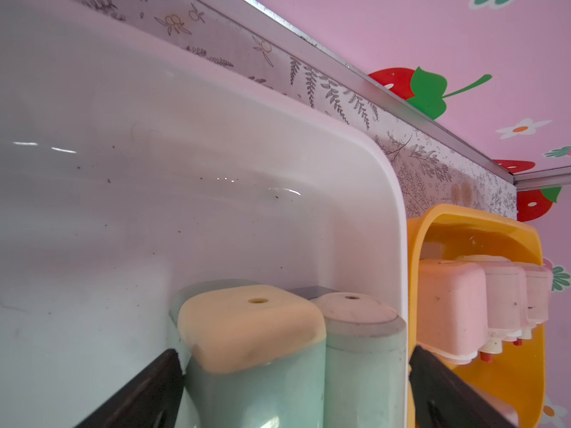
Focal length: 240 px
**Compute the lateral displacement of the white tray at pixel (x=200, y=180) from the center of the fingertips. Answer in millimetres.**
62 millimetres to the left

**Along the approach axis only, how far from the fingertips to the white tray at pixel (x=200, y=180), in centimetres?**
8.2 centimetres

